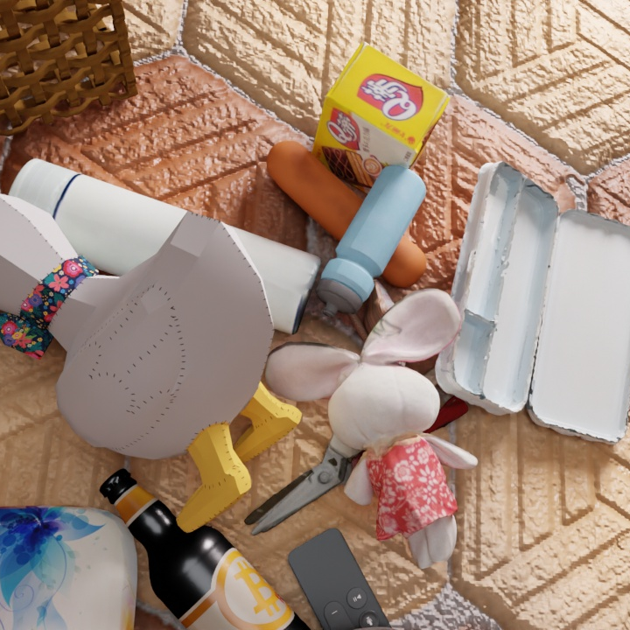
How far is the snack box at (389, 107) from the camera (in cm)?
65.5
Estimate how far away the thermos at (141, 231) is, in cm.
61.5
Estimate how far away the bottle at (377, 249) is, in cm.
61.5
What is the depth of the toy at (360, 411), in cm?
58.6
